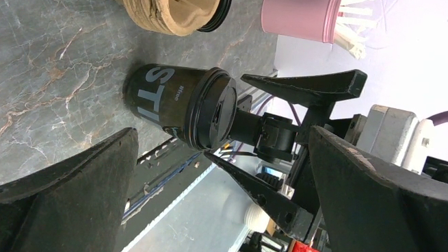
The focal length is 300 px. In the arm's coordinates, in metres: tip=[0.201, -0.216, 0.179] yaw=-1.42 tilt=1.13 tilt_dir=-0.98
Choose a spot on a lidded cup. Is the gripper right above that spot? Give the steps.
Lidded cup: at (177, 104)
Spot straight below the gripper: (19, 70)
Gap right in the image: about 0.088 m
Gap up in the image: about -0.053 m
Image right, in the arm's axes = (cos(yaw), sin(yaw)) = (cos(-1.42), sin(-1.42)) = (0.150, -0.989)
Image up, in the arm's axes = (-sin(yaw), cos(yaw)) = (0.989, 0.150)
Move = gap right * image right + gap up * image up = 0.088 * (0.150, -0.989) + (-0.053) * (0.989, 0.150) = (-0.039, -0.095) m
Goal = tip + move = (0.201, -0.216) + (-0.039, -0.095) = (0.162, -0.311) m
Distance to move = sqrt((-0.039)^2 + (-0.095)^2) = 0.103 m
Lined up (within 0.02 m)? 0.103 >= 0.02, so no
